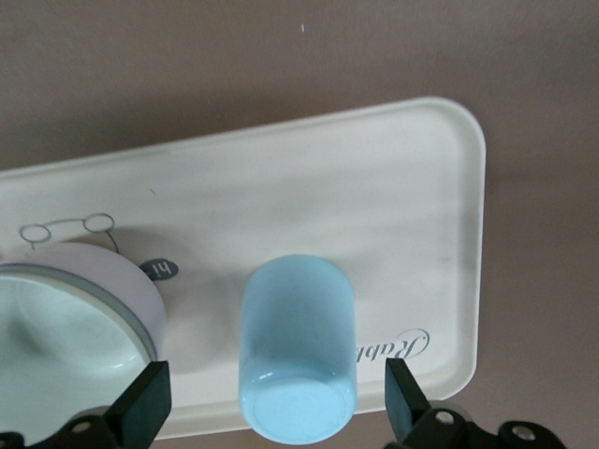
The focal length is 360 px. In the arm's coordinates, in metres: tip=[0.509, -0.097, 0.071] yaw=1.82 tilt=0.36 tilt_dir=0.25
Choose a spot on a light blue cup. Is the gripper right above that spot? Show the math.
Light blue cup: pixel (298, 351)
Going straight down, the gripper lands at: (279, 365)
Offset right in the picture ≈ 0.008 m
Offset up in the picture ≈ 0.007 m
Picture right, in the arm's axes = (cos(yaw), sin(yaw)) = (cos(1.82), sin(1.82)) = (-0.247, 0.969)
Picture up, in the arm's axes = (-sin(yaw), cos(yaw)) = (-0.969, -0.247)
Move = offset right * picture right + offset up * picture up = 0.008 * (-0.247, 0.969) + 0.007 * (-0.969, -0.247) = (-0.009, 0.006) m
Goal = tip + move = (0.509, -0.097) + (-0.009, 0.006) = (0.500, -0.091) m
Length of the move = sqrt((-0.009)^2 + 0.006^2) = 0.011 m
Lined up (within 0.02 m)? 0.011 < 0.02, so yes
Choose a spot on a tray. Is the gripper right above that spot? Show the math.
Tray: pixel (393, 207)
Going straight down, the gripper lands at: (279, 365)
Offset right in the picture ≈ 0.065 m
Offset up in the picture ≈ 0.044 m
Picture right, in the arm's axes = (cos(yaw), sin(yaw)) = (cos(1.82), sin(1.82)) = (-0.247, 0.969)
Picture up, in the arm's axes = (-sin(yaw), cos(yaw)) = (-0.969, -0.247)
Move = offset right * picture right + offset up * picture up = 0.065 * (-0.247, 0.969) + 0.044 * (-0.969, -0.247) = (-0.059, 0.052) m
Goal = tip + move = (0.509, -0.097) + (-0.059, 0.052) = (0.450, -0.045) m
Length of the move = sqrt((-0.059)^2 + 0.052^2) = 0.079 m
Lined up (within 0.02 m)? 0.079 >= 0.02, so no
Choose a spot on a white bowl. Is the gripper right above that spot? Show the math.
White bowl: pixel (80, 313)
Going straight down, the gripper lands at: (279, 365)
Offset right in the picture ≈ -0.129 m
Offset up in the picture ≈ -0.016 m, after correcting for the viewing angle (in raw pixels, the point is above the landing spot)
Picture right, in the arm's axes = (cos(yaw), sin(yaw)) = (cos(1.82), sin(1.82)) = (-0.247, 0.969)
Picture up, in the arm's axes = (-sin(yaw), cos(yaw)) = (-0.969, -0.247)
Move = offset right * picture right + offset up * picture up = -0.129 * (-0.247, 0.969) + (-0.016) * (-0.969, -0.247) = (0.047, -0.121) m
Goal = tip + move = (0.509, -0.097) + (0.047, -0.121) = (0.556, -0.218) m
Length of the move = sqrt(0.047^2 + (-0.121)^2) = 0.130 m
Lined up (within 0.02 m)? 0.130 >= 0.02, so no
